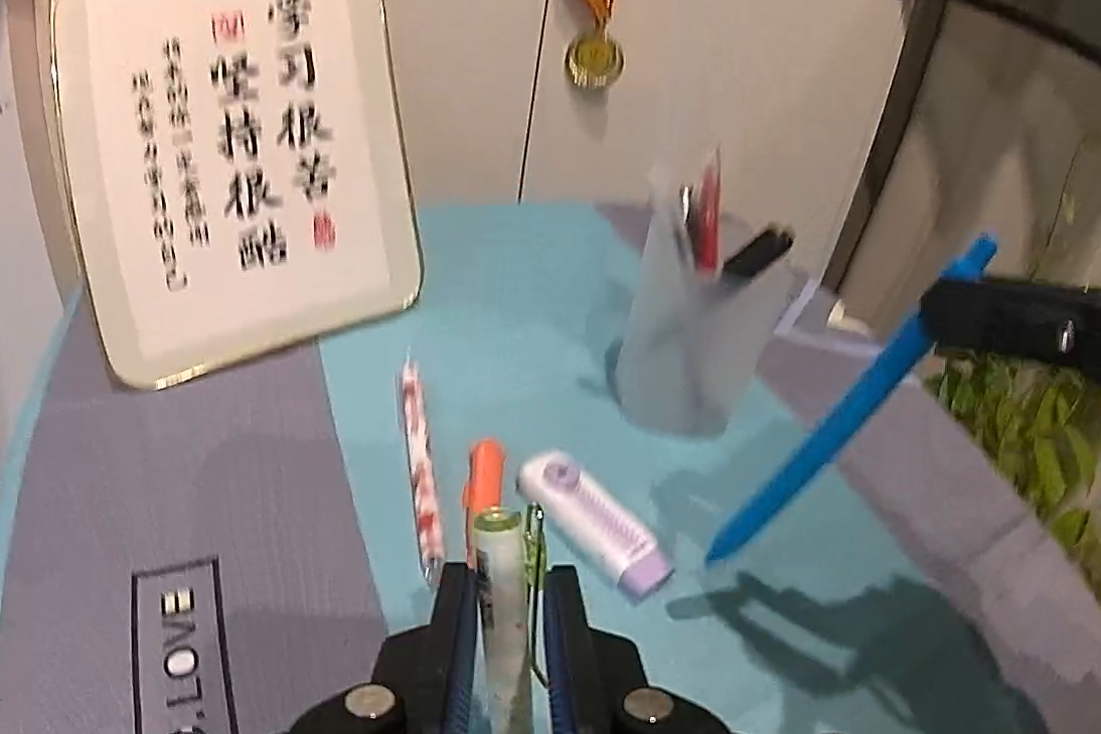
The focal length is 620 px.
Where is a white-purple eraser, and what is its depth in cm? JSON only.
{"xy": [595, 521], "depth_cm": 24.9}
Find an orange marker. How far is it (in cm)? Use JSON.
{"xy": [483, 475], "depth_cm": 26.6}
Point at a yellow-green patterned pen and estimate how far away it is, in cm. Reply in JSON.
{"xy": [508, 676], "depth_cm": 11.9}
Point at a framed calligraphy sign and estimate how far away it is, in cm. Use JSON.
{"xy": [237, 162], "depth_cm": 28.2}
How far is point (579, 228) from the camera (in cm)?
48.7
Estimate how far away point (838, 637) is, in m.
0.23
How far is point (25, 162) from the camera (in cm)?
42.1
